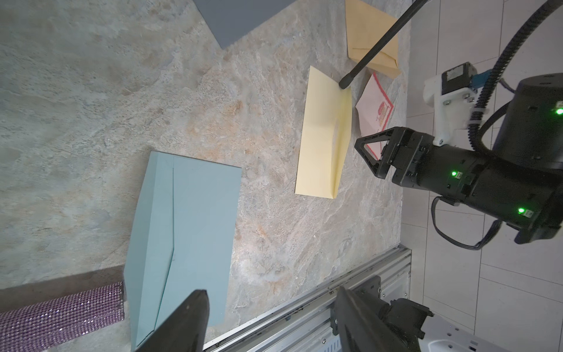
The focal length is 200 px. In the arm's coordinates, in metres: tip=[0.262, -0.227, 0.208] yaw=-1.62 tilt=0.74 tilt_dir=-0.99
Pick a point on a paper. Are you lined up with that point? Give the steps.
Paper: pixel (327, 119)
Spot straight below the gripper: (184, 219)
Offset right in the picture ≈ 0.266 m
Offset up in the picture ≈ 0.153 m
Picture right, in the arm's axes = (cos(yaw), sin(yaw)) = (cos(-1.62), sin(-1.62)) = (-0.049, -0.999)
Picture up, in the arm's axes = (-sin(yaw), cos(yaw)) = (0.999, -0.049)
Move = offset right × picture right + offset up × picture up = 0.266 × (-0.049, -0.999) + 0.153 × (0.999, -0.049) = (0.140, -0.273) m
Goal = tip + move = (0.262, -0.227) + (0.140, -0.273) = (0.402, -0.500) m
Length of the move = √(0.140² + (-0.273)²) = 0.307 m
Lined up (within 0.02 m)? 0.307 ≥ 0.02, so no
